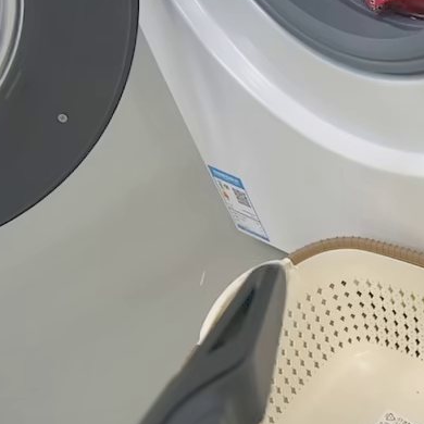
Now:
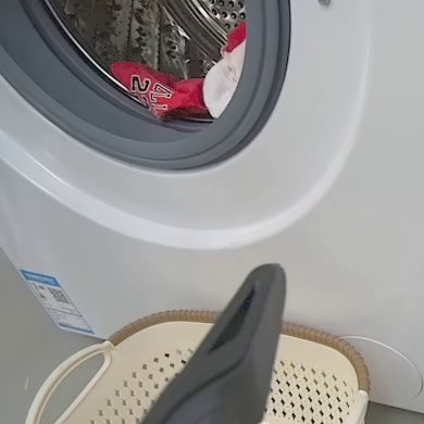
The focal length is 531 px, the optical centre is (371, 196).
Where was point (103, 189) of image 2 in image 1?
[304, 89]
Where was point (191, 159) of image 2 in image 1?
[415, 62]
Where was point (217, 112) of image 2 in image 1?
out of view
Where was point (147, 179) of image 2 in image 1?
[354, 83]
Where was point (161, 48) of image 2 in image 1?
out of view
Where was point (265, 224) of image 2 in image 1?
out of view
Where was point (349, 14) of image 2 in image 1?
out of view
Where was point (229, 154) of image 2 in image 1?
out of view
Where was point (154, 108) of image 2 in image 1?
out of view
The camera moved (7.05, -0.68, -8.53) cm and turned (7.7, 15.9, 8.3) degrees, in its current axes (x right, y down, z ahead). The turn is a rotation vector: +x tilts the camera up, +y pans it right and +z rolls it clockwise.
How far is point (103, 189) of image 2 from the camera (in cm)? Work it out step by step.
Same point in image 1: (304, 89)
Lens distortion: small
With the camera's turn undone = (304, 89) rotated by (-7.7, -15.9, -8.3) degrees = (137, 179)
Parallax in x = 137 - 103 = 34 px
Pixels from centre = 137 - 371 = -234 px
Depth = (focal length * move right - pixels from centre * move ahead) / parallax = (531 * 7.05 - (-234) * (-8.53)) / 34 = (3743.55 - 1996.02) / 34 = 1747.53 / 34 = 51.4 cm
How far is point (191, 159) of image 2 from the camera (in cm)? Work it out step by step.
Same point in image 1: (415, 62)
Lens distortion: small
With the camera's turn undone = (415, 62) rotated by (-7.7, -15.9, -8.3) degrees = (252, 140)
Parallax in x = 252 - 191 = 61 px
Pixels from centre = 252 - 371 = -119 px
Depth = (focal length * move right - pixels from centre * move ahead) / parallax = (531 * 7.05 - (-119) * (-8.53)) / 61 = (3743.55 - 1015.07) / 61 = 2728.48 / 61 = 44.7 cm
